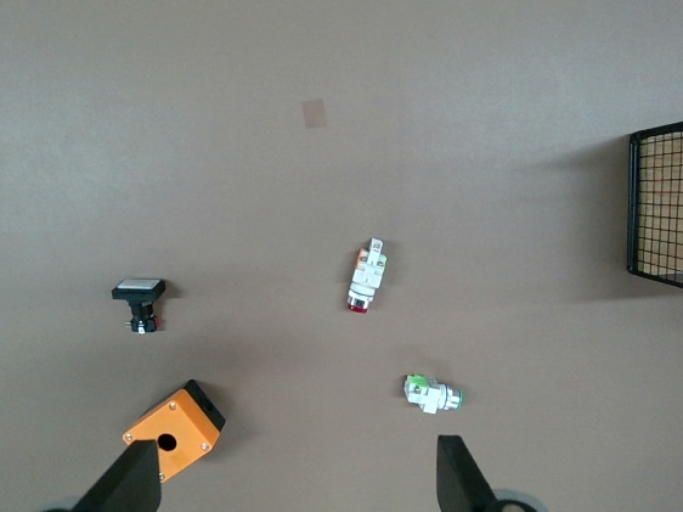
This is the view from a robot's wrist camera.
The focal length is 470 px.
Compute the depth of the orange box at (175, 431) in camera coordinates.
Answer: roughly 503 mm
What is the direct line distance between the orange box at (175, 431) and the spot at pixel (95, 99)?
Answer: roughly 377 mm
How far is the spot at pixel (199, 275) to the spot at pixel (370, 164)?
Answer: roughly 233 mm
Quick one: depth of the spot at pixel (195, 13)?
Answer: roughly 505 mm
